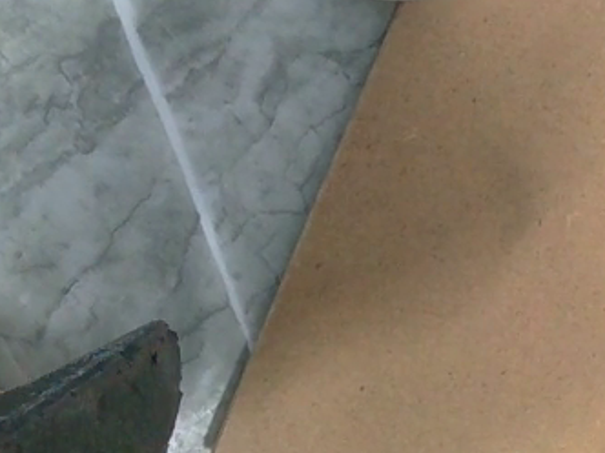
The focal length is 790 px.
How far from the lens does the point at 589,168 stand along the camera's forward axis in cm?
18.4

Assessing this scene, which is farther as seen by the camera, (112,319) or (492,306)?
(492,306)

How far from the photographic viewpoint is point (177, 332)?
166 millimetres

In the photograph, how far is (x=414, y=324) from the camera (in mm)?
179

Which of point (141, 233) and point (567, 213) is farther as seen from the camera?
point (567, 213)

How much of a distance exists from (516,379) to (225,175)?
0.286 feet

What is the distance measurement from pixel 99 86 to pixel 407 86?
0.061m

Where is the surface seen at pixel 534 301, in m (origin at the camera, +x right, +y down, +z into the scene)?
(0.057, 0.018, 0.186)

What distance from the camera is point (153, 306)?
0.164 meters

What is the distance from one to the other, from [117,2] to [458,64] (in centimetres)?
7.0

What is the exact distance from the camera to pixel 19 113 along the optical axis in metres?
0.152

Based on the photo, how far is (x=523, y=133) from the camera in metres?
0.177

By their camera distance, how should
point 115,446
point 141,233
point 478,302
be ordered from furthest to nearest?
point 478,302
point 141,233
point 115,446

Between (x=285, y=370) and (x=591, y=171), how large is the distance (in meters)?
0.087

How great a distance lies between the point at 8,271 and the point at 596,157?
13.1 cm

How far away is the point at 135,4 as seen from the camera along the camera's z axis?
0.502ft

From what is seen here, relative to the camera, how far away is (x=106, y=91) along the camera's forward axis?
155 mm

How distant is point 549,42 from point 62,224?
0.111 meters

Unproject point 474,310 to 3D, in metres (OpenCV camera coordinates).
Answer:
(0.041, 0.020, 0.183)

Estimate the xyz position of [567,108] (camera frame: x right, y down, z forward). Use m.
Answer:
(0.063, -0.028, 0.180)

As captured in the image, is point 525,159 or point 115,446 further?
point 525,159

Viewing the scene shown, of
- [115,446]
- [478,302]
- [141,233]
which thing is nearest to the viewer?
[115,446]

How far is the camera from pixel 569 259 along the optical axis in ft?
0.614
